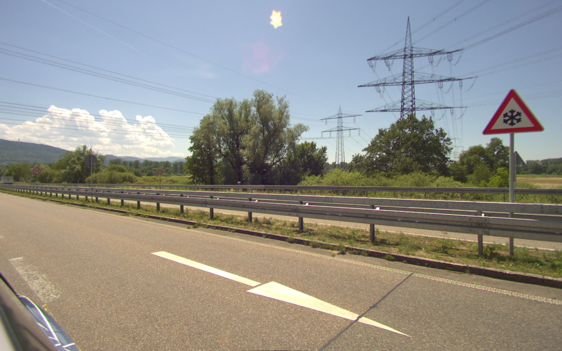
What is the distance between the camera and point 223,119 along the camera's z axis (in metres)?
42.2

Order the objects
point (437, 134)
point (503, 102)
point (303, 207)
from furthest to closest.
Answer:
point (437, 134)
point (303, 207)
point (503, 102)

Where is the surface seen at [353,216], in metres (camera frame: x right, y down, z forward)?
(1.69, 0.89, 6.39)

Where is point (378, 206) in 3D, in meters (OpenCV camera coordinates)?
(2.10, 0.65, 6.02)

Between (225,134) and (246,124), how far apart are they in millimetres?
3489

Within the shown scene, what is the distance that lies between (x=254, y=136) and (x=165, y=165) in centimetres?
1378

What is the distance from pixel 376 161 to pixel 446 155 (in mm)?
9391

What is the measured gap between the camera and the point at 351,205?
722cm

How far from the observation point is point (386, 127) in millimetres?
48705

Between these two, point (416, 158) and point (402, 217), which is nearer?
point (402, 217)

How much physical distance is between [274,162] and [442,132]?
25430 millimetres

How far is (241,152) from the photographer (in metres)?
41.4

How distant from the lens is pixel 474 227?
194 inches

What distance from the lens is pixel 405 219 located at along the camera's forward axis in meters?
5.71

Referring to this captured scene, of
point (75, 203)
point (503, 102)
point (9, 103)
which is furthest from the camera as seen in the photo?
point (9, 103)

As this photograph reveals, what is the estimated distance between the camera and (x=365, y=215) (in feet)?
20.4

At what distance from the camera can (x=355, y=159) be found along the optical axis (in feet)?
154

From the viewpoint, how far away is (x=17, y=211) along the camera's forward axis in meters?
12.5

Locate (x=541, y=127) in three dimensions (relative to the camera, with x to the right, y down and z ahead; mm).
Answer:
(4417, -759, 4862)

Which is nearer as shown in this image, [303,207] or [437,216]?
[437,216]

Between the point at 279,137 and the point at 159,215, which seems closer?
the point at 159,215

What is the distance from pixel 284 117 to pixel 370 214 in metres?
37.8

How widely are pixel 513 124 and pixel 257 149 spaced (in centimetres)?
3371
